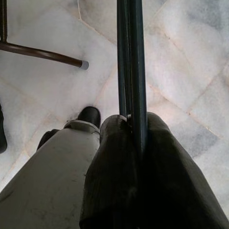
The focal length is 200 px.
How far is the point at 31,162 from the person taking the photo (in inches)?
5.01

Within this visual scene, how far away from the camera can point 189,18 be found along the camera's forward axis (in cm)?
59.6

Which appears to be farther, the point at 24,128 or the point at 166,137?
the point at 24,128

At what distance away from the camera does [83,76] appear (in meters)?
0.586

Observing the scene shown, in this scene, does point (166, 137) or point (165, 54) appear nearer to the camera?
point (166, 137)

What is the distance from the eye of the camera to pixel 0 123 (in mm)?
576

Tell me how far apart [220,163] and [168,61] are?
37.1 centimetres

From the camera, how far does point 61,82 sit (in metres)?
0.584

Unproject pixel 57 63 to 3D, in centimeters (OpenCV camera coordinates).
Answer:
(-17.1, -15.3, 57.6)

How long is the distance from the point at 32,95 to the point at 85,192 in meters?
0.583

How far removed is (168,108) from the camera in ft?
2.033

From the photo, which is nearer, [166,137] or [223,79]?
[166,137]

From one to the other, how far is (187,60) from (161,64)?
0.081m

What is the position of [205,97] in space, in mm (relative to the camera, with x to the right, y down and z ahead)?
(282, -51, 628)

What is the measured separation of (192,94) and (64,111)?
40.0 centimetres

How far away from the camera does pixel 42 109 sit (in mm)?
591

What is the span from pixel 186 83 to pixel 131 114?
0.594 metres

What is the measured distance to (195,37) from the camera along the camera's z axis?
604 millimetres

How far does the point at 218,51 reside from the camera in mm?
616

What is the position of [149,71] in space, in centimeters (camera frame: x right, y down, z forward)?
(10.4, -13.2, 60.1)

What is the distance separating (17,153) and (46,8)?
1.482 ft
